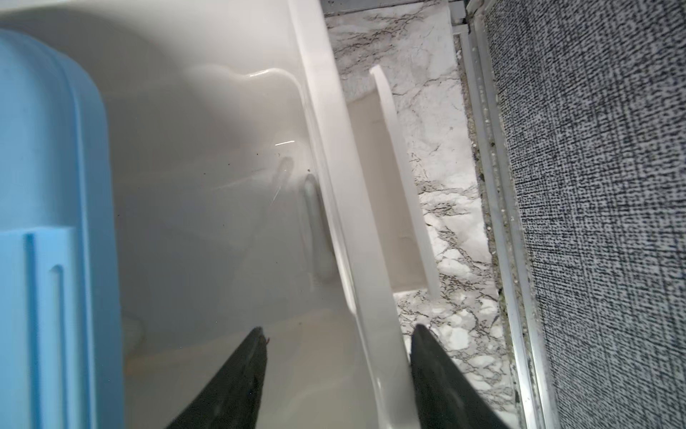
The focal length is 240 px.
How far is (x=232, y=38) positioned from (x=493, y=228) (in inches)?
11.43

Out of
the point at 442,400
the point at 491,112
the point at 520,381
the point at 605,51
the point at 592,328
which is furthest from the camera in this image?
the point at 491,112

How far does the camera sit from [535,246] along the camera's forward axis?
286mm

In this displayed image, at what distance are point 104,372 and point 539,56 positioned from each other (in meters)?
0.392

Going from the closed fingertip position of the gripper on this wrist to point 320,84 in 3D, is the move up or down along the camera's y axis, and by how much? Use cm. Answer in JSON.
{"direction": "up", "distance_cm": 9.6}

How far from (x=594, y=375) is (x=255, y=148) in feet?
1.336

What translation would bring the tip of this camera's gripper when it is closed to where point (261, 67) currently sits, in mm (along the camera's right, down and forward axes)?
(-47, -138, 68)

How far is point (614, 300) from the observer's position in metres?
0.210

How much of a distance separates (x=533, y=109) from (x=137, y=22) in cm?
35.2

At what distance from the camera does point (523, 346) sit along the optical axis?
26.6 centimetres

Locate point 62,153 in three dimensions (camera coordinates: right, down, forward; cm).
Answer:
(-9.3, -1.7, 8.2)

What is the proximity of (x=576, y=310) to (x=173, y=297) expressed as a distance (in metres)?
0.426

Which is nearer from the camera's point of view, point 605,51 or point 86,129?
point 86,129

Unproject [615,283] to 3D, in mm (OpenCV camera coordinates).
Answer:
(244, 63, 207)

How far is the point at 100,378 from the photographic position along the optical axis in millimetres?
79

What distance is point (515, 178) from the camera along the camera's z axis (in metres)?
0.305

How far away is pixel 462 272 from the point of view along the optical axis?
25.5 centimetres

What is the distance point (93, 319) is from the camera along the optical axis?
8.0 centimetres

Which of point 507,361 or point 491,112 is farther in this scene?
point 491,112

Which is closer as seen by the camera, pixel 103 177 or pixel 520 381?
pixel 103 177

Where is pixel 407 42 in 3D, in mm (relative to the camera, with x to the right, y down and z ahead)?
(86, -177, 278)

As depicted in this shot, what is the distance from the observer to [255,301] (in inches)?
10.24

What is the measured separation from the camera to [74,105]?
0.087m

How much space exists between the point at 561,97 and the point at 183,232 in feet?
1.350

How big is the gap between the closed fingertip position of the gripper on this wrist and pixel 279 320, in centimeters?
18.4

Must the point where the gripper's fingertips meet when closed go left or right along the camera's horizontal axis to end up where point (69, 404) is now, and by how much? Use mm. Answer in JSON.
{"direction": "left", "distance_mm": 80}

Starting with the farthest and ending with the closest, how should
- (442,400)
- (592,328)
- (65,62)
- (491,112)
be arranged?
(491,112) > (592,328) > (65,62) > (442,400)
